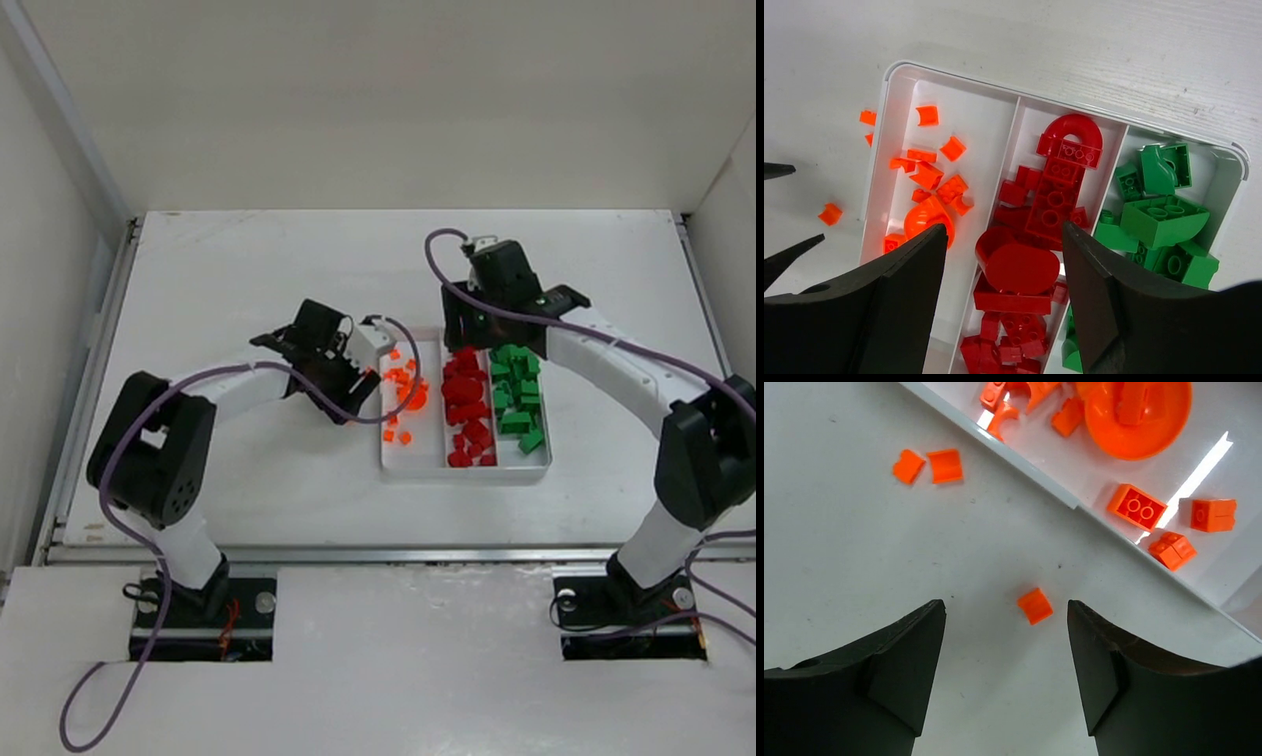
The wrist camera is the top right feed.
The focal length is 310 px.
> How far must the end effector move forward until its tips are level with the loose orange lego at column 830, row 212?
Approximately 3.8 inches
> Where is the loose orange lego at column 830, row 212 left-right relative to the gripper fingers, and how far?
7.0 inches to the left
